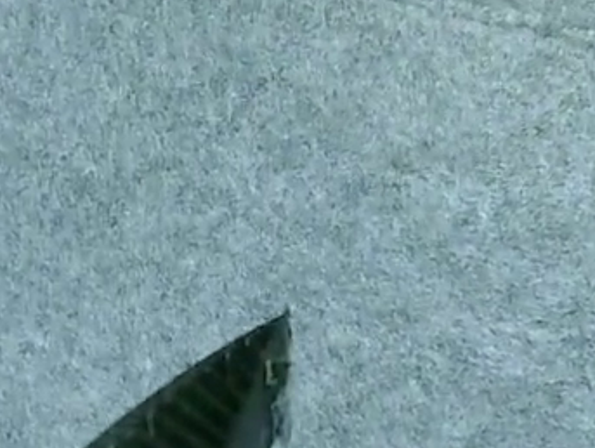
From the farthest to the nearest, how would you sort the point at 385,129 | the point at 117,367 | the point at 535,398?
the point at 117,367, the point at 385,129, the point at 535,398

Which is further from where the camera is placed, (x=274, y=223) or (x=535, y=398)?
(x=274, y=223)

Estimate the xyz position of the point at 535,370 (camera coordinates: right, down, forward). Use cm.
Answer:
(6.3, 3.9, 20.8)

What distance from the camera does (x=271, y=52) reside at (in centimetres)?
24.5

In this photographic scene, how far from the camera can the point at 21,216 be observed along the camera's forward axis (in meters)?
0.282

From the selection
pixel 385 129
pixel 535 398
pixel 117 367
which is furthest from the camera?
pixel 117 367

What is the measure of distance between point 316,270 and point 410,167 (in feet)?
0.137

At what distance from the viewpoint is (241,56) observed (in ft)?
0.816

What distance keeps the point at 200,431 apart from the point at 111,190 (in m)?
0.172

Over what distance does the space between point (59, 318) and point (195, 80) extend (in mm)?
95

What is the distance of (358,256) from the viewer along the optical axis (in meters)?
0.230

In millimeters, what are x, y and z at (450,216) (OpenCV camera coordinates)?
(43, -2, 219)

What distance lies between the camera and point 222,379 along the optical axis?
11.8cm

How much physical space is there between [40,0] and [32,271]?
9.7 centimetres

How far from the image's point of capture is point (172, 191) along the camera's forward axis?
0.257 meters

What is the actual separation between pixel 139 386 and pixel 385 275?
0.304 ft

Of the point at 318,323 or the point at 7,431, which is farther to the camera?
the point at 7,431

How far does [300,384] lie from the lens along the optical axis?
0.235 meters

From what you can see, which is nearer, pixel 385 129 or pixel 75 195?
pixel 385 129

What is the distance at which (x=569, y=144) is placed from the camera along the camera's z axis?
0.680ft

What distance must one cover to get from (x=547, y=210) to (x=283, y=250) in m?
0.078

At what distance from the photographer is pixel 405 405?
222 mm

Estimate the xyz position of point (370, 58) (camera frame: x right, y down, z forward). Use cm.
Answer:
(2.2, -4.9, 23.1)
